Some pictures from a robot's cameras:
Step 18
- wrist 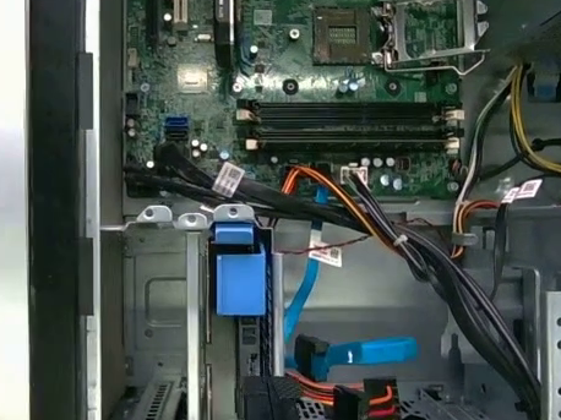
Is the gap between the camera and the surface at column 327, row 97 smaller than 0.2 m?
no
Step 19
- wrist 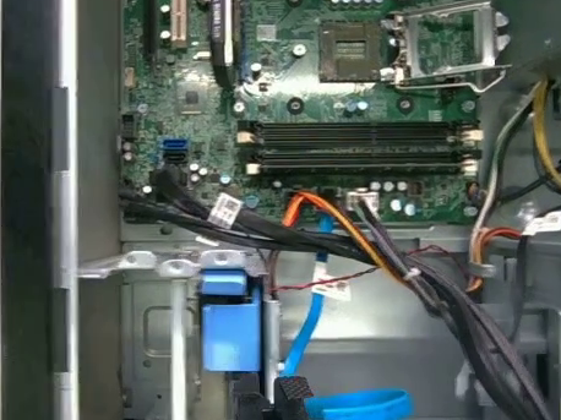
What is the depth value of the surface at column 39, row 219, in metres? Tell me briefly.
0.170 m or so.
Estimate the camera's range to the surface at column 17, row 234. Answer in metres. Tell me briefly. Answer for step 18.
Roughly 0.352 m.
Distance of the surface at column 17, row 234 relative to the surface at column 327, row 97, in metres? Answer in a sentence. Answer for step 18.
It's about 0.254 m.
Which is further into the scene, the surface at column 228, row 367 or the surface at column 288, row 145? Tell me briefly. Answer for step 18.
The surface at column 288, row 145.
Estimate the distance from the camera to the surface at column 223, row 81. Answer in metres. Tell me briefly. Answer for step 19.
Maybe 0.297 m.
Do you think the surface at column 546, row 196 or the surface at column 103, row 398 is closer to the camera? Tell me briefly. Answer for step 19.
The surface at column 103, row 398, I think.
